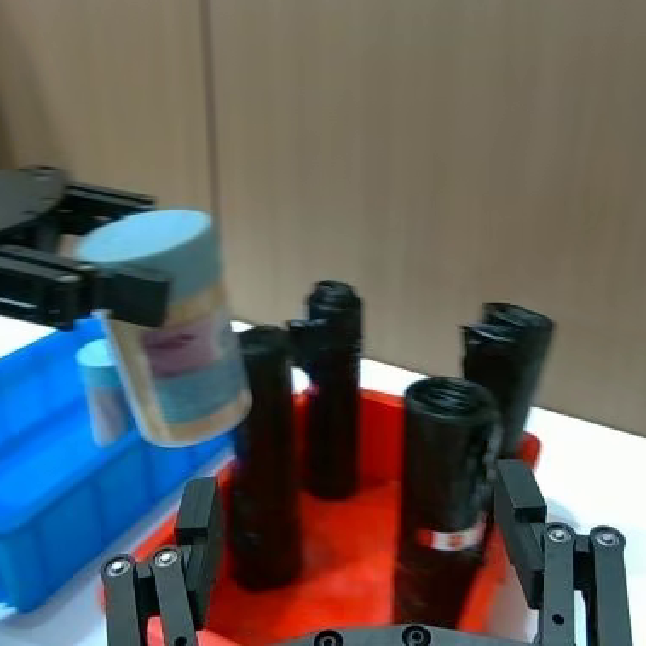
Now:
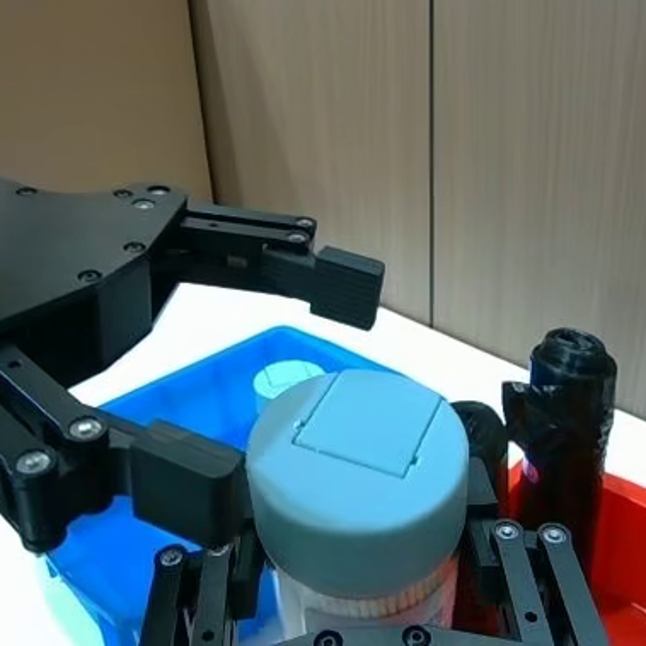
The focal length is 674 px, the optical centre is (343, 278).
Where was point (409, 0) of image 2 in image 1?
[188, 34]
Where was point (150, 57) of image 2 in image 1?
out of view
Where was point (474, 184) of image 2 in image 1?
[251, 189]
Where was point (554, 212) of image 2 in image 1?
[316, 208]
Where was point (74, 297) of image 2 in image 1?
[27, 224]
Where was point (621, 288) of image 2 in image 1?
[370, 264]
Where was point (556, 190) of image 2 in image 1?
[317, 190]
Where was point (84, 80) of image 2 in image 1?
out of view
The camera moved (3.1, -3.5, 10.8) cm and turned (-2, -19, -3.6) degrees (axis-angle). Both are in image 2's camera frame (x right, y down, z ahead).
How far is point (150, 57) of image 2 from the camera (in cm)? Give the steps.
Same point in image 1: out of view, so can't triangulate
Depth by eye ≈ 82.2 cm
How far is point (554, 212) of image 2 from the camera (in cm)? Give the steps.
Same point in image 1: (316, 208)
Lens distortion: small
With the camera's turn undone = (316, 208) rotated by (2, 19, 3.6) degrees = (551, 186)
Parallax in y = 186 − 212 = -26 px
Pixels from centre = 186 − 278 = -92 px
Depth = (focal length × move down − pixels from centre × move ahead) / parallax = (674 × (-3.5) − (-92) × 10.8) / (-26) = (-2359 − (-993.6)) / (-26) = -1365.4 / (-26) = 52.5 cm
